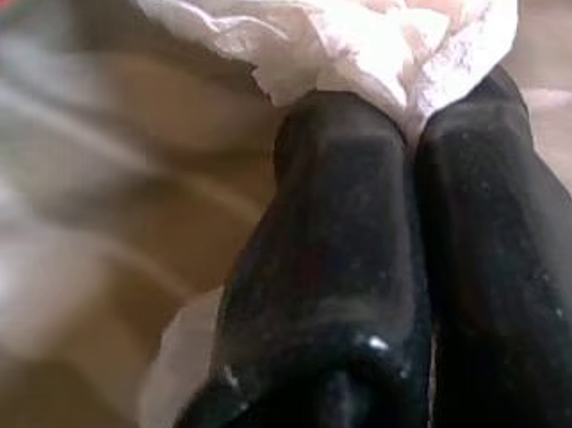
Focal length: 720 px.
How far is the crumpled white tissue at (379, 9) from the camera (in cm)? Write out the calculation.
Actual span ≈ 4.9 cm
Edge pixels: (145, 12), (518, 8)
Span in the image = sqrt((518 - 145)^2 + (12 - 8)^2) = 373 px
Distance = focal length * actual span / span in the image = 720 * 4.9 / 373 = 9.5 cm
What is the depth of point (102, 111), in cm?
9.8
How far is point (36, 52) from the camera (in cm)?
9.4
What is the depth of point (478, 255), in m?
0.062
